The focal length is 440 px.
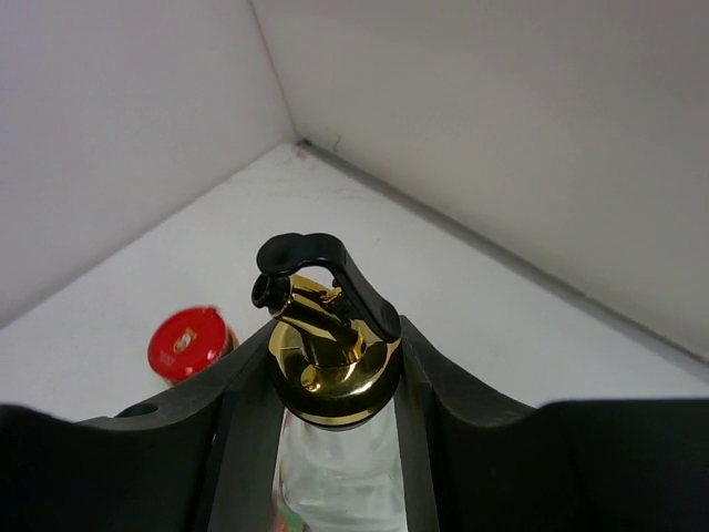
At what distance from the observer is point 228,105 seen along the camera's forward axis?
25.80 inches

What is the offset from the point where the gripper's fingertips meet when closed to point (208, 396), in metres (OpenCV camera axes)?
(-0.023, 0.005, -0.067)

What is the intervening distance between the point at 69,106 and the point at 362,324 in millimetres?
574

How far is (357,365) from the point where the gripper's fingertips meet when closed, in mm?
37

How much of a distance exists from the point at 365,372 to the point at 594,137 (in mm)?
342

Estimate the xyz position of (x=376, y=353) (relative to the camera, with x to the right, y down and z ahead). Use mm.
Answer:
(5, 22, 115)

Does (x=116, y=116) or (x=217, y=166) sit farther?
(x=217, y=166)

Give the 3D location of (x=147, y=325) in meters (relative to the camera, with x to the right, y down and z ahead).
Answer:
(-0.258, 0.069, 0.537)

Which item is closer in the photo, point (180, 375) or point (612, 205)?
point (180, 375)

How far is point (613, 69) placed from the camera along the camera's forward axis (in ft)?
1.034

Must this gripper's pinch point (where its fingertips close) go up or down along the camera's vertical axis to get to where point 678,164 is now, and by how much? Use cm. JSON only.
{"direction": "up", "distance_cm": 9.7}

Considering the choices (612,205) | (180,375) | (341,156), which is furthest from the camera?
(341,156)

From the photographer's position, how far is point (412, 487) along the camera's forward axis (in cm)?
8.9

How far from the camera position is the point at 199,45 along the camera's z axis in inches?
23.14

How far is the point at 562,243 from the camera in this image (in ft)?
1.487

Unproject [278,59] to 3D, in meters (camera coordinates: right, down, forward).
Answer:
(-0.116, -0.311, 0.646)

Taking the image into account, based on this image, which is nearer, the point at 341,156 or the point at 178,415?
the point at 178,415

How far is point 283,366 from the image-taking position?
0.115 m

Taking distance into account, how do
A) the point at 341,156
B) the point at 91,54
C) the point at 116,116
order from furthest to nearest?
1. the point at 341,156
2. the point at 116,116
3. the point at 91,54

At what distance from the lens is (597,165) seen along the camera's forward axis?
0.372 m

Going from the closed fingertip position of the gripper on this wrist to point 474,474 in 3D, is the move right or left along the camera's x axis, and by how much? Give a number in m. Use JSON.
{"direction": "right", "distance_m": 0.019}

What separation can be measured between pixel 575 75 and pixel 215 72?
1.584 ft

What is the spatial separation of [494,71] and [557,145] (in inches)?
3.43

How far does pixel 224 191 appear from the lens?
679mm

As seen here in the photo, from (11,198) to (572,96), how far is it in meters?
0.622

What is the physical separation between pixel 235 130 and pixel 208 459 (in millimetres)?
682

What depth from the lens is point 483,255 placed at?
1.682ft
